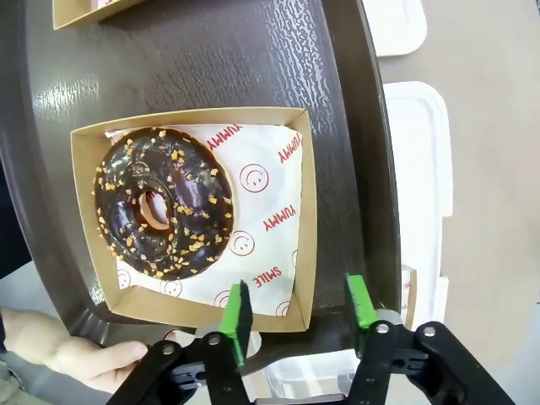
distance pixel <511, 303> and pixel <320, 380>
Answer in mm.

about 390 mm

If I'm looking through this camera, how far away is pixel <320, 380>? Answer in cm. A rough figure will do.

about 48 cm

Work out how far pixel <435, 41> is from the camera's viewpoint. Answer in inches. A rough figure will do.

about 13 in

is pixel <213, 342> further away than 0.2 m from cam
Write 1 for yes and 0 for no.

0

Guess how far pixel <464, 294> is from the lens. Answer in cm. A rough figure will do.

about 42 cm

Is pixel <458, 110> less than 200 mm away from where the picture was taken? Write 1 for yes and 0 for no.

0

